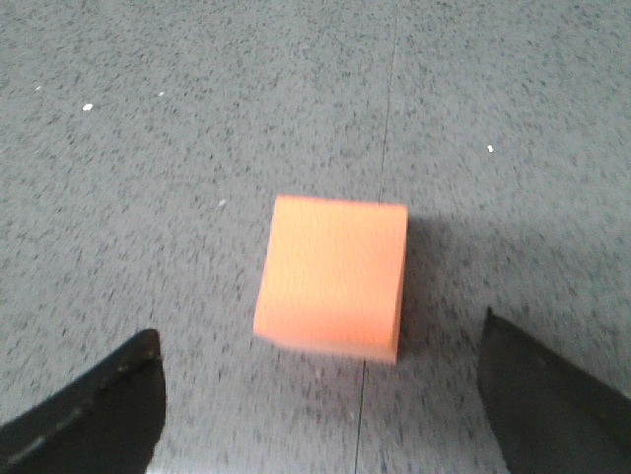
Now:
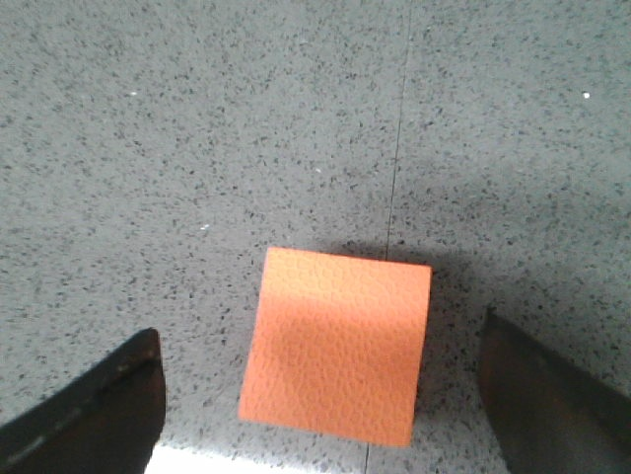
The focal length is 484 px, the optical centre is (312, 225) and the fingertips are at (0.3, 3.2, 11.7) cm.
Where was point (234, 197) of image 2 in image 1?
[247, 177]
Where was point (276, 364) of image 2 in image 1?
[284, 285]
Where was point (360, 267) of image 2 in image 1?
[350, 210]
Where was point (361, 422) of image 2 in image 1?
[352, 330]
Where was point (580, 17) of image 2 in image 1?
[538, 22]
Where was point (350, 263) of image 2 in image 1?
[343, 207]
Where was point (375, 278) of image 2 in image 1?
[362, 218]
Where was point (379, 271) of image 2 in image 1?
[365, 212]
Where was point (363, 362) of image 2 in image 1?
[353, 282]
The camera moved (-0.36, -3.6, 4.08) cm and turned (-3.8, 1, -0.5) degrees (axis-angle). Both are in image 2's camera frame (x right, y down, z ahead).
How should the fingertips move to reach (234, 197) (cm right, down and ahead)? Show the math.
Match in image 1: (247, 177)
Lens distortion: small
With the camera's turn undone = (247, 177) rotated by (3.8, -1, 0.5) degrees = (238, 144)
Parallax in y = 144 − 197 = -53 px
Pixels from centre = 144 − 225 = -81 px
Depth = (focal length × move down − pixels from centre × move ahead) ÷ parallax = (484 × (-3.6) − (-81) × 4.08) ÷ (-53) = (-1742.4 − (-330.48)) ÷ (-53) = -1411.92 ÷ (-53) = 26.6 cm
Right of the camera = (x − centre x) × depth ÷ focal length = (234 − 312) × 26.6 ÷ 484 = -4.3 cm
Down from the camera = (y − centre y) × depth ÷ focal length = (197 − 225) × 26.6 ÷ 484 = -1.5 cm
From the fingertips = (right, down, depth) − fingertips = (-4.3, -1.5, 26.6) − (0.3, 3.2, 11.7) = (-4.6, -4.7, 14.9) cm
Between the fingers? no
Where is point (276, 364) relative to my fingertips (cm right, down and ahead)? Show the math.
Match in image 1: (284, 285)
Lens distortion: small
With the camera's turn undone = (284, 285) rotated by (3.8, -1, 0.5) degrees = (275, 252)
Parallax in y = 252 − 364 = -112 px
Pixels from centre = 252 − 225 = 27 px
Depth = (focal length × move down − pixels from centre × move ahead) ÷ parallax = (484 × (-3.6) − 27 × 4.08) ÷ (-112) = (-1742.4 − 110.16) ÷ (-112) = -1852.56 ÷ (-112) = 16.5 cm
Right of the camera = (x − centre x) × depth ÷ focal length = (276 − 312) × 16.5 ÷ 484 = -1.2 cm
Down from the camera = (y − centre y) × depth ÷ focal length = (364 − 225) × 16.5 ÷ 484 = 4.7 cm
From the fingertips = (right, down, depth) − fingertips = (-1.2, 4.7, 16.5) − (0.3, 3.2, 11.7) = (-1.5, 1.5, 4.8) cm
Between the fingers? no
